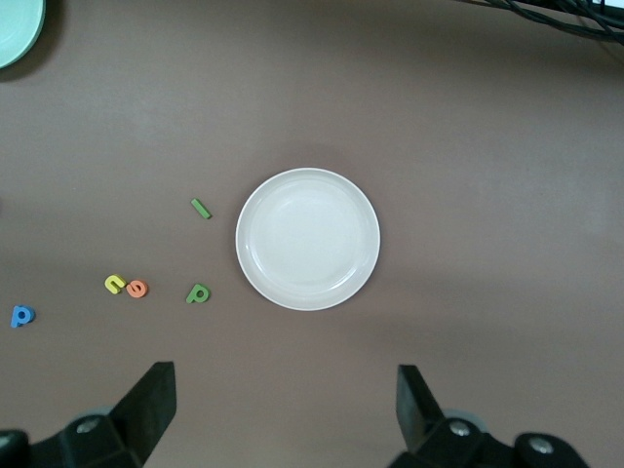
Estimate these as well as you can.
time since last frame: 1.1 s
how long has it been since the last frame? 1.1 s
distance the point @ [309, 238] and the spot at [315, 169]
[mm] 100 millimetres.
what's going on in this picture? a white plate sits on a plain greyish-brown surface with a few small colorful letters to its left, part of a light green dish in a corner, some dark cables, and two black gripper fingers at the bottom.
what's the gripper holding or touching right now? nothing, it's empty
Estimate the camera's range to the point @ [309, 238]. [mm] 539 millimetres.
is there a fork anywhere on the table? no, there's no fork in view.
